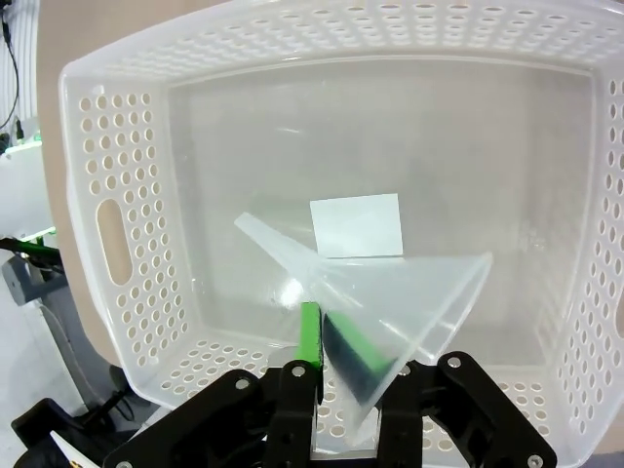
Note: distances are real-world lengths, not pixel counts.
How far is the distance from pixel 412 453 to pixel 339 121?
0.156m

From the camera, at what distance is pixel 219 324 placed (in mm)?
257

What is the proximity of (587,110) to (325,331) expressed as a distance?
0.170m

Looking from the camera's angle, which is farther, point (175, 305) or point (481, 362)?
point (175, 305)

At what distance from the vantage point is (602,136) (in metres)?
0.133

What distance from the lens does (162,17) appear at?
18.7cm

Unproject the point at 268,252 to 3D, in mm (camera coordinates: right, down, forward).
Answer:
(-27, 7, 215)

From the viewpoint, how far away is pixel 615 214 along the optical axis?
125mm

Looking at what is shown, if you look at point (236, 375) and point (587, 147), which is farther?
point (587, 147)

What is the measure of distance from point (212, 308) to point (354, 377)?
16.6 cm

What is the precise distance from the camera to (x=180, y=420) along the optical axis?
0.269 ft

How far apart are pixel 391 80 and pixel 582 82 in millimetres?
103

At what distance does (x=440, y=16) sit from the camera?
105mm

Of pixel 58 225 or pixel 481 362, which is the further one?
pixel 58 225

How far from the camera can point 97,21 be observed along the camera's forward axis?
0.203 m

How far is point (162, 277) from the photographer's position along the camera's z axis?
228 millimetres

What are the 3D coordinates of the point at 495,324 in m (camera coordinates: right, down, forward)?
(0.109, 0.050, 0.187)

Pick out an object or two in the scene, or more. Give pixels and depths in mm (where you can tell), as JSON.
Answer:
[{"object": "funnel", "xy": [409, 293]}, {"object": "card", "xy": [358, 224], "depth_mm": 194}]
